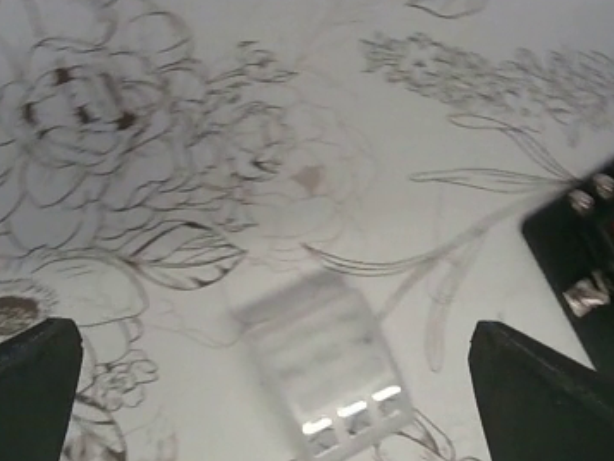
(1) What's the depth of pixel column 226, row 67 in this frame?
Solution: 27.3 cm
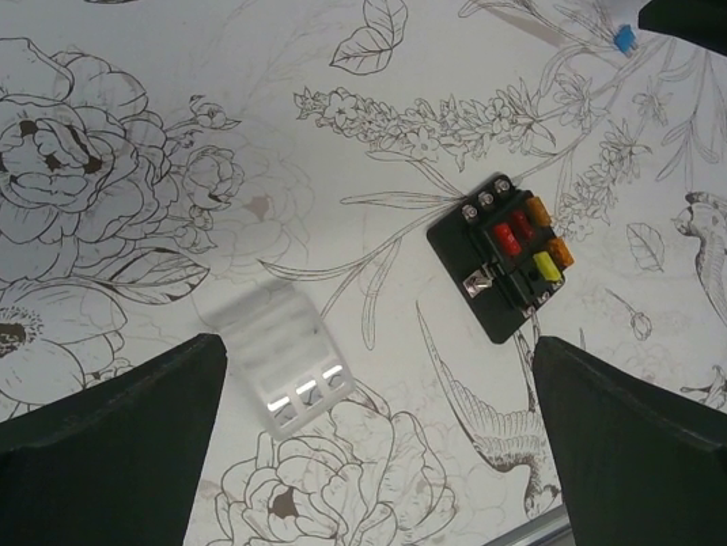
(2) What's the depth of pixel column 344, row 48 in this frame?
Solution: 29.7 cm
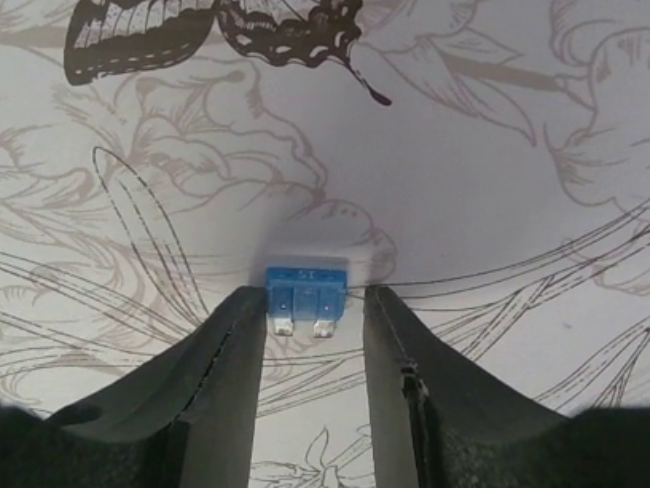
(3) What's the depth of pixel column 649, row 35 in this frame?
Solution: 12.5 cm
